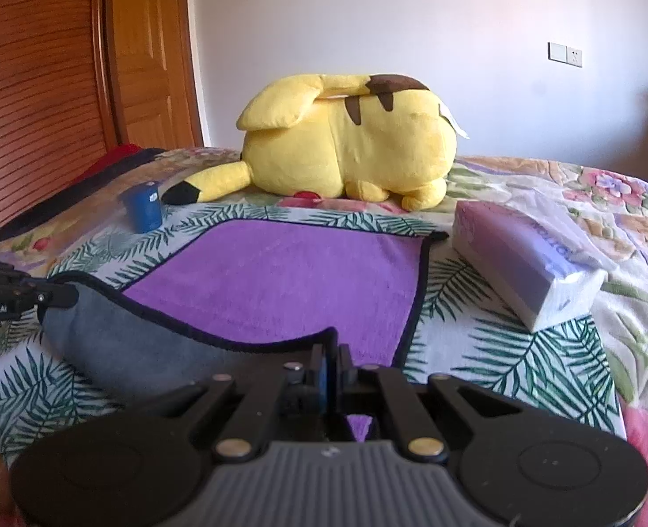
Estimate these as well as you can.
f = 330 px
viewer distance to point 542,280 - 0.21 m
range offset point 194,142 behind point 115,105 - 1.04 m
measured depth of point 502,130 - 1.24 m
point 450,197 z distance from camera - 0.54 m
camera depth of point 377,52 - 1.28 m
